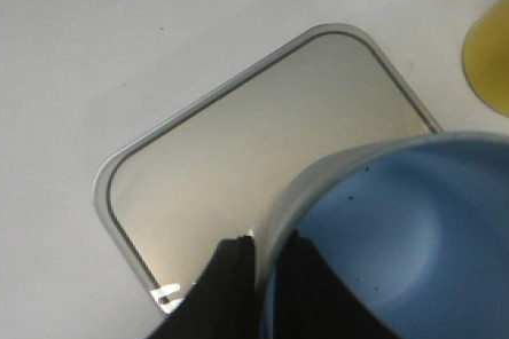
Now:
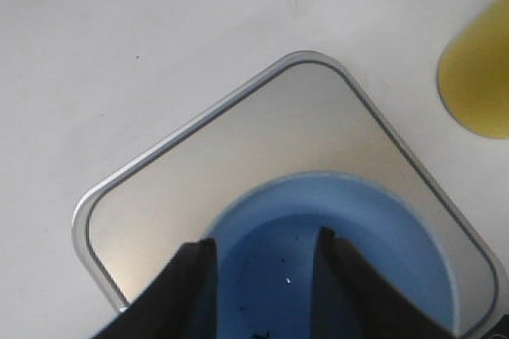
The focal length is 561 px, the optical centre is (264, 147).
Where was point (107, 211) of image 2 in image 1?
[129, 174]
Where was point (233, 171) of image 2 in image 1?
[257, 138]
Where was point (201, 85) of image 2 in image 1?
[224, 57]
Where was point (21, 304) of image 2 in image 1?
[39, 268]
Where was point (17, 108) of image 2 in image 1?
[41, 73]
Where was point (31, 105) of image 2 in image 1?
[54, 72]
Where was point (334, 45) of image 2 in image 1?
[359, 21]
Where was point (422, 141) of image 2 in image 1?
[445, 120]
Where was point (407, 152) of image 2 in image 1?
[433, 126]
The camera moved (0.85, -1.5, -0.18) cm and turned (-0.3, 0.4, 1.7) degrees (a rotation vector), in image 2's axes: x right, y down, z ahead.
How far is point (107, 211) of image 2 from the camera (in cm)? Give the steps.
Match in image 1: (129, 174)
Lens distortion: small
Corrected for the turn = (129, 174) rotated by (0.3, -0.4, -1.7) degrees = (126, 175)
Disparity in y = 175 − 211 = -36 px
Pixels from centre = 175 − 147 = 28 px
Depth = (focal length × move down − pixels from centre × move ahead) ÷ disparity = (561 × (-1.5) − 28 × (-0.18)) ÷ (-36) = (-841.5 − (-5.04)) ÷ (-36) = -836.46 ÷ (-36) = 23.2 cm
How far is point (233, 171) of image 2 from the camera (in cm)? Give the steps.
Match in image 1: (257, 138)
Lens distortion: small
Corrected for the turn = (257, 138) rotated by (0.3, -0.4, -1.7) degrees = (253, 135)
Disparity in y = 135 − 171 = -36 px
Pixels from centre = 135 − 147 = -12 px
Depth = (focal length × move down − pixels from centre × move ahead) ÷ disparity = (561 × (-1.5) − (-12) × (-0.18)) ÷ (-36) = (-841.5 − 2.16) ÷ (-36) = -843.66 ÷ (-36) = 23.4 cm
